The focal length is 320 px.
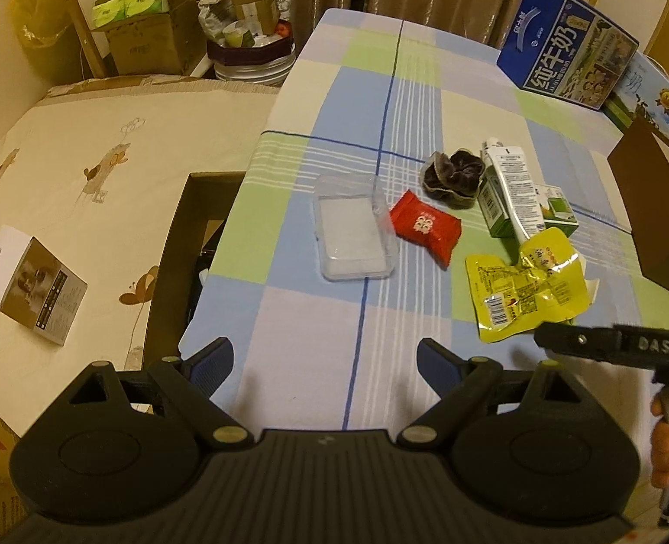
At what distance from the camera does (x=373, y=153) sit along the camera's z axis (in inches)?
12.63

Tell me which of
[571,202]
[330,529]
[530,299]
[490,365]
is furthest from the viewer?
[571,202]

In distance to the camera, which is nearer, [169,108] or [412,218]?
[412,218]

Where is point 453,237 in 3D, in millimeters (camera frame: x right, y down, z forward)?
(103, -29, 265)

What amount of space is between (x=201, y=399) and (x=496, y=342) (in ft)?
0.777

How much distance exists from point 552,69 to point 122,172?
938 mm

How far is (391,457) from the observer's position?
0.180 ft

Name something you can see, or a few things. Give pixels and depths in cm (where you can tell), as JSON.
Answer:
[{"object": "dark scrunchie", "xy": [453, 176], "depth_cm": 28.1}, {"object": "white tube", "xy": [512, 187], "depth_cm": 26.6}, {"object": "red snack packet", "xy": [425, 226], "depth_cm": 26.0}, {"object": "green box", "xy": [555, 210], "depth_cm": 28.1}, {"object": "brown open box", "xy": [646, 205]}, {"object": "yellow pouch", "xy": [528, 288], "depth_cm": 23.6}]

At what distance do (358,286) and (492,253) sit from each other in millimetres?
137

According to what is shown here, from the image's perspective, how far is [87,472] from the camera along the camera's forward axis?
0.038 metres

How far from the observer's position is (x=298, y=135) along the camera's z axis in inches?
12.66

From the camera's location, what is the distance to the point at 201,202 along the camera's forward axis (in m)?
0.511

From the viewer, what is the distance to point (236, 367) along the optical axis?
212 mm

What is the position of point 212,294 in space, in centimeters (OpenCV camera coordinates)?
(-9.3, 1.7, 23.5)

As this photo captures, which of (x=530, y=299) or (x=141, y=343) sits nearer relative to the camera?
(x=530, y=299)

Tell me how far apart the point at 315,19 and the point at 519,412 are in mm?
1687

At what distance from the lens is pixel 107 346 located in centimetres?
45.2

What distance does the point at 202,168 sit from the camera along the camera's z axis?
2.103 feet
